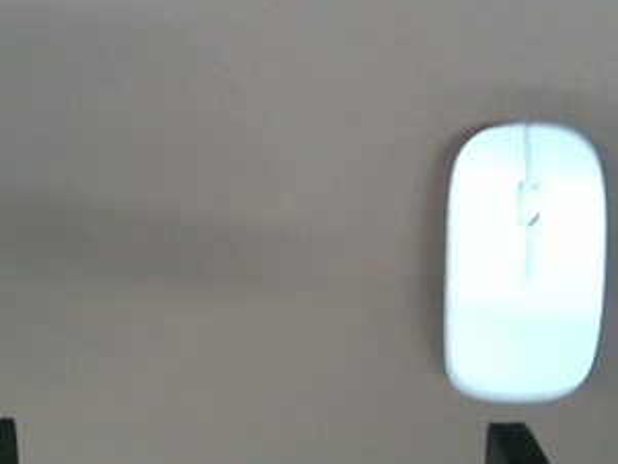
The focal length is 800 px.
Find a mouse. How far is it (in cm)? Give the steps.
Pixel: (522, 263)
Edge pixels: (525, 124), (525, 401)
Size in pixels = 401 − 124 = 277 px
Physical size ≈ 10.8 cm
Distance from the camera = focal length × physical size ÷ size in pixels = 800 × 10.8 ÷ 277 = 31.2 cm
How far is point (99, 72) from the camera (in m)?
0.320
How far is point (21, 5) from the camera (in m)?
0.318
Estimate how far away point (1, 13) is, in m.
0.320
